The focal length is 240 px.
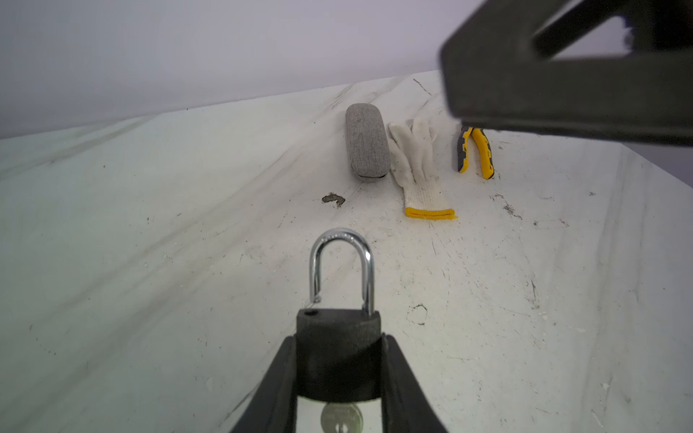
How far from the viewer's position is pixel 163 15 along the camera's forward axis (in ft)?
1.193

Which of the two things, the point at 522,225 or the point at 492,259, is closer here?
the point at 492,259

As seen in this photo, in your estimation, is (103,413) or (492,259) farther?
(492,259)

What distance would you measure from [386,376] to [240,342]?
0.649ft

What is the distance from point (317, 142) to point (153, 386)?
0.339 metres

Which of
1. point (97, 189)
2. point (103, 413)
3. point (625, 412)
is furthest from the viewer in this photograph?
point (97, 189)

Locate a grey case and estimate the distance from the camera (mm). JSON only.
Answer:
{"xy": [366, 141], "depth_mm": 358}

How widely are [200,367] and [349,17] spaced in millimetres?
552

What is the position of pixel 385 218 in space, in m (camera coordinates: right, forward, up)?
(0.060, 0.325, -0.006)

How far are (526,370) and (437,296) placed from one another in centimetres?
9.6

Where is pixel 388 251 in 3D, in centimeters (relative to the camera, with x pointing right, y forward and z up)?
(5.8, 29.6, -4.4)

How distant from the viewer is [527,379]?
0.228 metres

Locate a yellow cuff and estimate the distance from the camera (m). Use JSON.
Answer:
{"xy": [430, 214], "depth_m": 0.324}

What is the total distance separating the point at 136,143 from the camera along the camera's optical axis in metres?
0.376

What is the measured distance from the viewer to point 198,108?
439mm

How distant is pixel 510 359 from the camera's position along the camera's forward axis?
236 mm

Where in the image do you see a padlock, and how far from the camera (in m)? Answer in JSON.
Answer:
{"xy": [339, 360], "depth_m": 0.086}

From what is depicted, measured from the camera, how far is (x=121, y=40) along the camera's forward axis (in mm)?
365

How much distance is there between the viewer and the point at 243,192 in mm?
334

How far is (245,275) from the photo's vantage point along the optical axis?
267 mm
